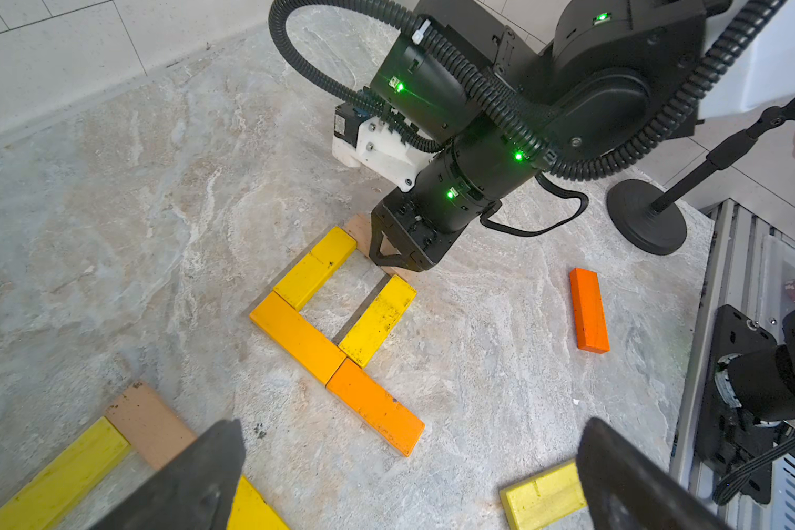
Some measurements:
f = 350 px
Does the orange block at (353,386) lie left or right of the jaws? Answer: left
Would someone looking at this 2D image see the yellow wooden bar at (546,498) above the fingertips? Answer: no
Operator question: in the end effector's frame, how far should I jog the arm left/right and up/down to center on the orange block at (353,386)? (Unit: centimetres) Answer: left 4.9 / down 16.0
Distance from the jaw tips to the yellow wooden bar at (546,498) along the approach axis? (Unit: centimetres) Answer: 10.5
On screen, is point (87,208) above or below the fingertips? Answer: above
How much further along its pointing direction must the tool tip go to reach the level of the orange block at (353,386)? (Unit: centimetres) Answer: 15.0
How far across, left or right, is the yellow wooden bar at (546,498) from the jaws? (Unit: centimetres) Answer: right 11.4
